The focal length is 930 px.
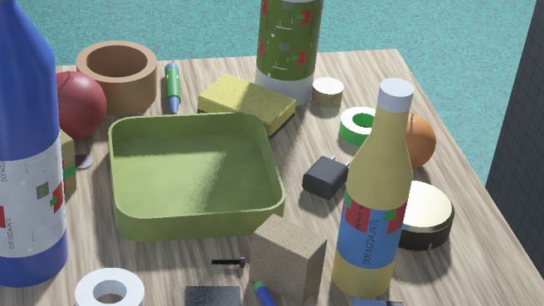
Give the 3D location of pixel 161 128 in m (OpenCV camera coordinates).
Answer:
(-0.131, -0.029, 1.105)

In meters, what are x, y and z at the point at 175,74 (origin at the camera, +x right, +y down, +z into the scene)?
(-0.124, -0.101, 1.198)

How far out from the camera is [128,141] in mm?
1100

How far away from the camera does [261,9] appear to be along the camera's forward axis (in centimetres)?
113.8

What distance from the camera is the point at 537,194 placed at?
1390 millimetres

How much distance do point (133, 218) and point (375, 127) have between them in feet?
0.904

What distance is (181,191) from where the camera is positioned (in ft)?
3.393

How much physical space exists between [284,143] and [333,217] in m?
0.143

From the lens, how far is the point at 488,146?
258.1cm

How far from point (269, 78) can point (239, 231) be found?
0.258 meters

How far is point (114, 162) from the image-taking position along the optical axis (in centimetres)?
101.8

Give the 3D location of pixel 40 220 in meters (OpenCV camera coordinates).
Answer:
(-0.215, 0.062, 0.866)

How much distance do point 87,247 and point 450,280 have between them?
37.4 centimetres

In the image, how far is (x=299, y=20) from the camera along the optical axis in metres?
1.115

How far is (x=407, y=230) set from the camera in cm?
97.1

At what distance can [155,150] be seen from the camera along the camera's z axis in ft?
3.578

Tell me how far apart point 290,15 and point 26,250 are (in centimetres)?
42.8

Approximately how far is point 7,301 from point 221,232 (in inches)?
8.96
